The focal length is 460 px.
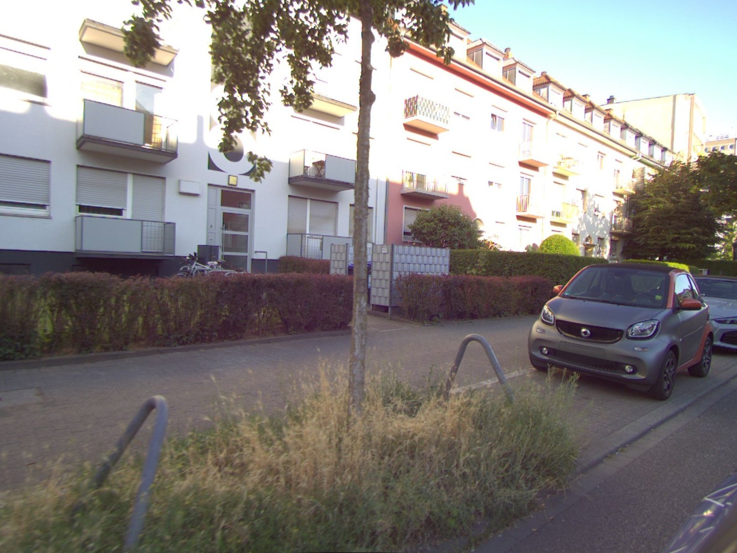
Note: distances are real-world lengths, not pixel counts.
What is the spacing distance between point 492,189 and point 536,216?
4748 millimetres

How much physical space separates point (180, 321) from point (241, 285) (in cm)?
101

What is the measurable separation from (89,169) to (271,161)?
1076cm

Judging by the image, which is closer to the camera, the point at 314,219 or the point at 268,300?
the point at 268,300

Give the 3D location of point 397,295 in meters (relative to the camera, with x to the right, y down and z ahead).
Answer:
(0.68, 0.42, 10.70)

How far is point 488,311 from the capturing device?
11710 millimetres

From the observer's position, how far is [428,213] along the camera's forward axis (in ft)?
60.5

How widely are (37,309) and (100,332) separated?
0.78m

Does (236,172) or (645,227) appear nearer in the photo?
(236,172)

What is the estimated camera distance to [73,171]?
11728 millimetres

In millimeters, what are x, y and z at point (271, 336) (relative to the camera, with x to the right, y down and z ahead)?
(-1580, 931, 7385)

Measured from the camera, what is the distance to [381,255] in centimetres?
1098

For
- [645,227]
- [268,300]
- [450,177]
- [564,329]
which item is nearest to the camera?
[564,329]

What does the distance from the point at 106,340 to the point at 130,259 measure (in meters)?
7.65

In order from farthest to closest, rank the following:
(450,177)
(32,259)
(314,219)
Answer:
(450,177)
(314,219)
(32,259)

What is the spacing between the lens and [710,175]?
45.7 feet

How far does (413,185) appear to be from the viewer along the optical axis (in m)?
19.4

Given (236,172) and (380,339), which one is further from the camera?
(236,172)

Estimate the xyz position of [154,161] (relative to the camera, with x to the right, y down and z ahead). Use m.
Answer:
(-6.23, -3.22, 13.07)

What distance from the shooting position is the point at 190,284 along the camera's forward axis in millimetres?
6434

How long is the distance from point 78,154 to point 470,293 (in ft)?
35.1

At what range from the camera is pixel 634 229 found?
35.6 metres

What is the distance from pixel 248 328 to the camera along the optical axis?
24.1ft
